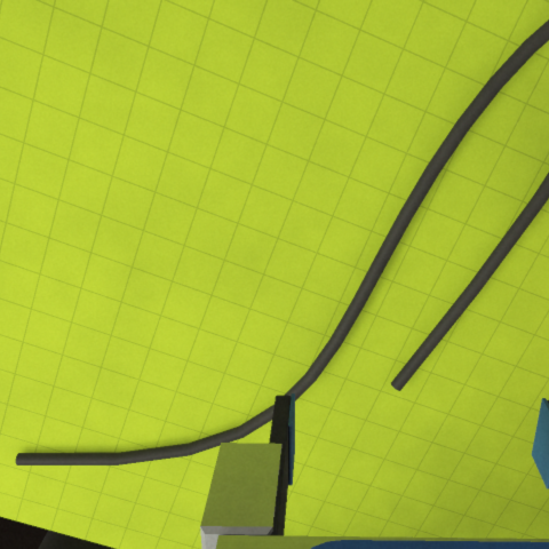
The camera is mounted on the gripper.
TCP to point (470, 114) along tool axis: 108 mm
fingertip centering move for point (470, 114): right: 32 mm; up: 67 mm
TCP correction for point (431, 1): right: 15 mm; up: 108 mm
end effector to point (361, 353) axial: 112 mm
point (431, 1) depth estimate: 235 mm
side shift to align with point (361, 353): left: 9 mm
